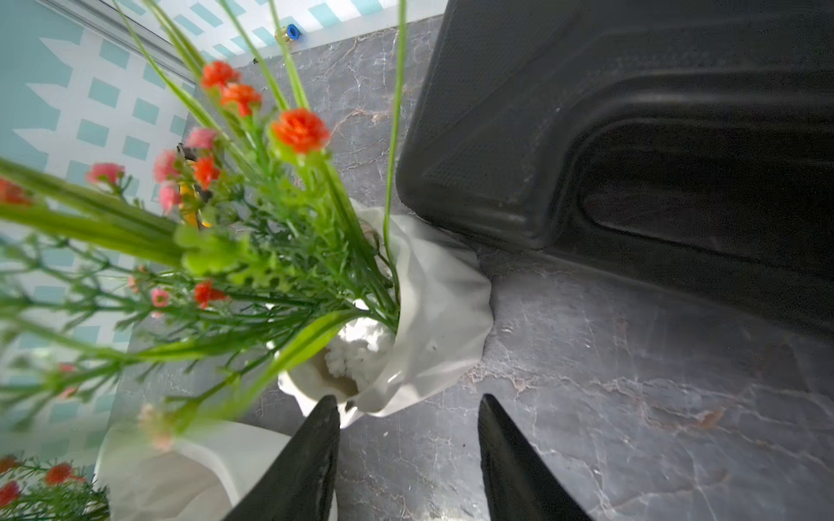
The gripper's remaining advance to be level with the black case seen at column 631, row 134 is 1.5 inches.
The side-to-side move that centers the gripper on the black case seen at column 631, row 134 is 2.7 inches to the right.
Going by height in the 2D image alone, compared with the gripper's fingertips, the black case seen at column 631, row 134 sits higher.
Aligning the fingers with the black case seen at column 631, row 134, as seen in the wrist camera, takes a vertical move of 3.1 inches up.
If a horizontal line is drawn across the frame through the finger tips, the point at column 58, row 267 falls above it.
